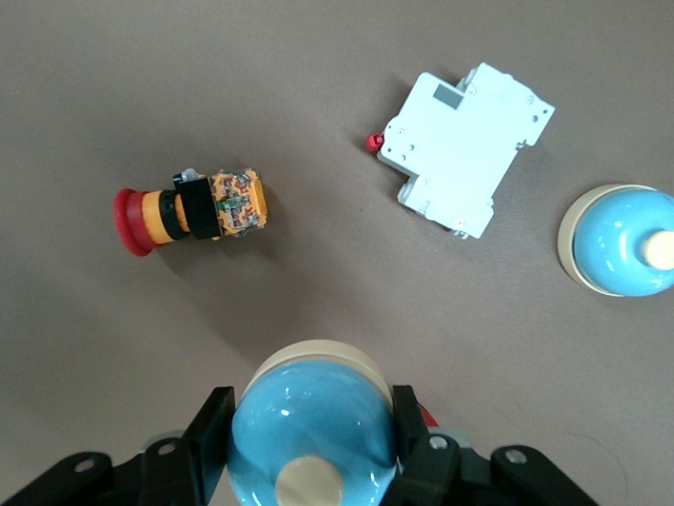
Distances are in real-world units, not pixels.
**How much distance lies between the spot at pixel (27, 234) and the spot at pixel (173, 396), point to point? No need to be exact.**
14 centimetres

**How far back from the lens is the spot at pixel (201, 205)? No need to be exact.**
21 centimetres

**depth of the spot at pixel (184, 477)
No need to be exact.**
9 centimetres

